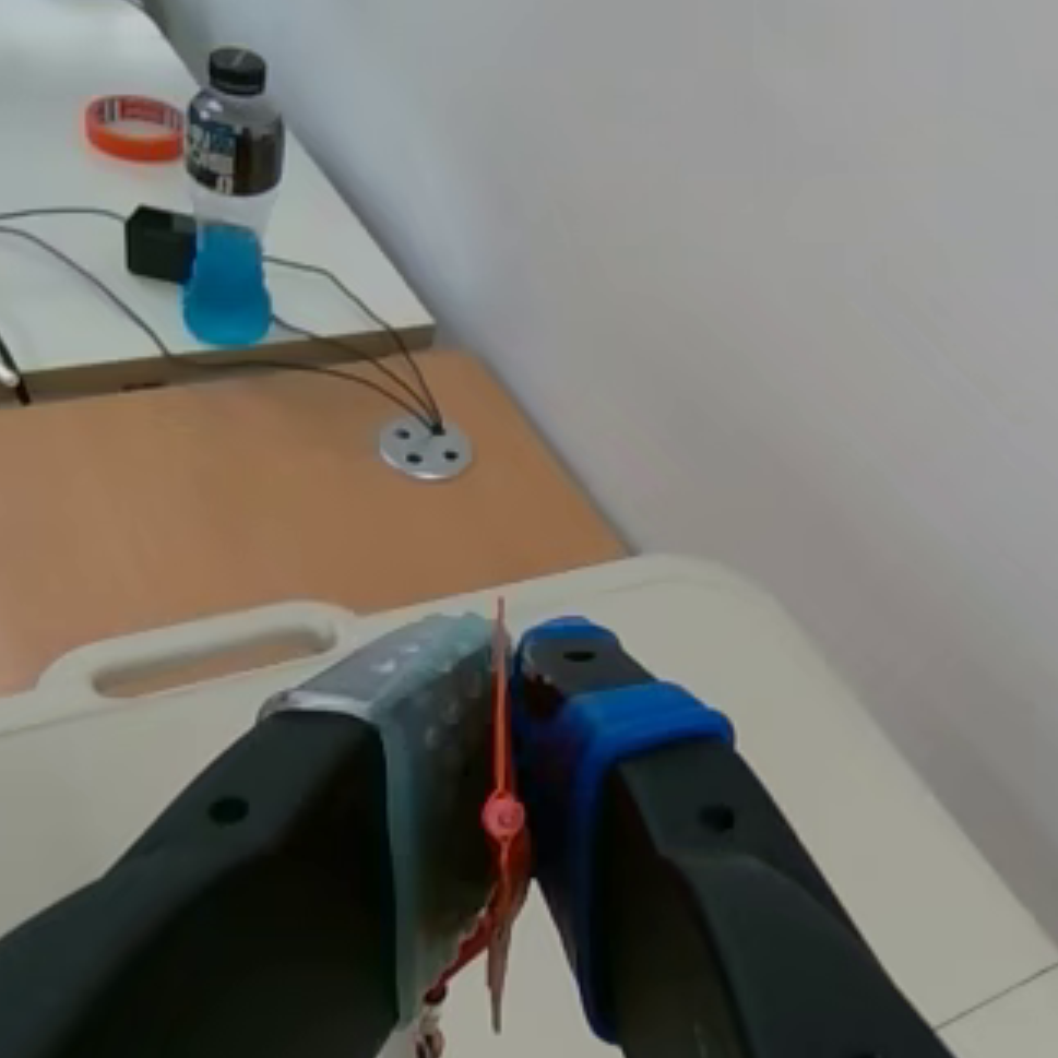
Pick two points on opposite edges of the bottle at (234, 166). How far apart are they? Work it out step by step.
Actual size ≈ 22.7 cm
Opposite edges: (231, 345), (237, 47)
Size in the image = √((237 - 231)² + (345 - 47)²) = 298 px
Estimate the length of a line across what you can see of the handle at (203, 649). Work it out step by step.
Actual size ≈ 13.5 cm
Opposite edges: (36, 688), (352, 615)
Size in the image = √((352 - 36)² + (688 - 615)²) = 324 px
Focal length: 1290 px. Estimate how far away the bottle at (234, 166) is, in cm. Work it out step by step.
Depth = focal length × actual size / size in the image = 1290 × 22.7 / 298 = 98.3 cm
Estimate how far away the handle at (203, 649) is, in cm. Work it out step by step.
Depth = focal length × actual size / size in the image = 1290 × 13.5 / 324 = 53.8 cm
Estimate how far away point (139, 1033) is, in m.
0.072
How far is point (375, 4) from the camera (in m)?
1.132
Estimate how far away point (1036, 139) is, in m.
0.637
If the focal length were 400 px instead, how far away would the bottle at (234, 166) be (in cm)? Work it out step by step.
Depth = focal length × actual size / size in the image = 400 × 22.7 / 298 = 30.5 cm
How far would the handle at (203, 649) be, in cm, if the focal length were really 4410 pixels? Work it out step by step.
Depth = focal length × actual size / size in the image = 4410 × 13.5 / 324 = 183.8 cm
